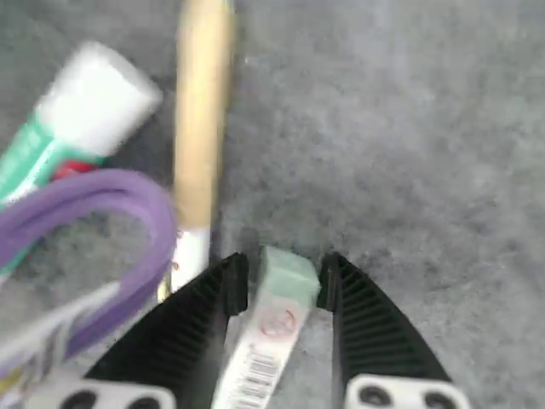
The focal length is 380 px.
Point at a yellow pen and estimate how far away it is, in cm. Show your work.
Location: (203, 111)
Edge pixels: (174, 148), (221, 152)
Span in pixels = √((221 − 174)² + (152 − 148)²) = 47 px
True span ≈ 1.3 cm
Depth = focal length × true span / span in pixels = 380 × 1.3 / 47 = 10.5 cm
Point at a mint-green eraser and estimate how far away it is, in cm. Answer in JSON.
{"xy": [272, 324], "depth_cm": 11.7}
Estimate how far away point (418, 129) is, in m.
0.115
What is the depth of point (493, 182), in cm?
11.9
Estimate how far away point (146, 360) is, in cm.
8.3
